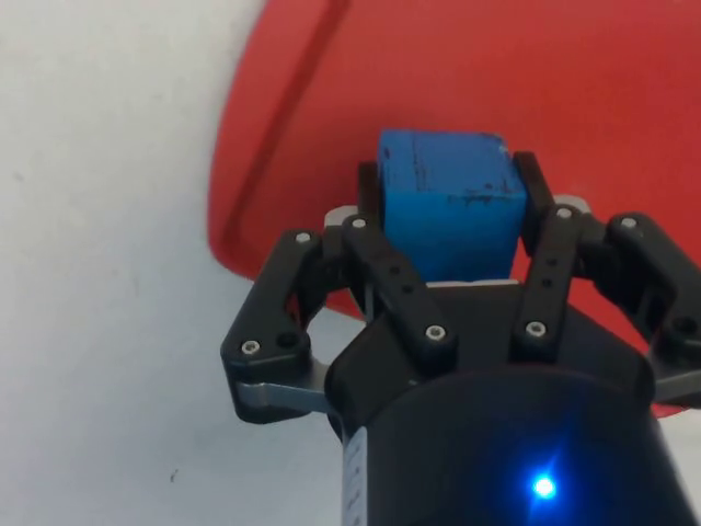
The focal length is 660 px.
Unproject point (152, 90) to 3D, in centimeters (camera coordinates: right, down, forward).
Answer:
(-9.5, -8.8, 31.9)

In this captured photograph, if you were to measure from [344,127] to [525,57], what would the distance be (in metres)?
0.093

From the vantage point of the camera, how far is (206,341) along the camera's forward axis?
413 mm

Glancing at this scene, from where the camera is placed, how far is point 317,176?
1.148 feet

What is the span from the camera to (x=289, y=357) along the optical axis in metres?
0.149

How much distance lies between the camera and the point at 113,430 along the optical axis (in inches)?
17.81

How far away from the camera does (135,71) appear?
31.3 centimetres

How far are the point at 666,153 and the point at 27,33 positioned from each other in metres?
0.322

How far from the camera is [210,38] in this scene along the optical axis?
12.08 inches

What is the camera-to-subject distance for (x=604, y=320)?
1.419 ft

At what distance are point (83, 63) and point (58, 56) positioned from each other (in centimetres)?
1.1

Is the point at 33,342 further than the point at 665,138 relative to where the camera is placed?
Yes

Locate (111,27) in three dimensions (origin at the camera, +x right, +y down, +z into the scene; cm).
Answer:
(-10.8, -11.0, 30.0)

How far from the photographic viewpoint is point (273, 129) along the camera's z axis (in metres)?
0.317

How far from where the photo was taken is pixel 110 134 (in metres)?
0.329

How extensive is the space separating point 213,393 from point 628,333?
0.906 feet

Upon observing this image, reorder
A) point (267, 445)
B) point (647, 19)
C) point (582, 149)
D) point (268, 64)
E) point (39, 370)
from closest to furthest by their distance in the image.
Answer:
1. point (268, 64)
2. point (647, 19)
3. point (582, 149)
4. point (39, 370)
5. point (267, 445)

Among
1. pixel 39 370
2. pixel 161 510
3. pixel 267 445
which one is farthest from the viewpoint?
pixel 161 510

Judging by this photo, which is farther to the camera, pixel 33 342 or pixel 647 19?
pixel 33 342

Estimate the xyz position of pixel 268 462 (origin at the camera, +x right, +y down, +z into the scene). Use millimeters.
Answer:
(-61, 137, 487)

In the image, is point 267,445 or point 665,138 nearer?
point 665,138

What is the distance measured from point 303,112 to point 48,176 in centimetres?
13.4

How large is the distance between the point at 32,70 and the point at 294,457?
0.306 metres
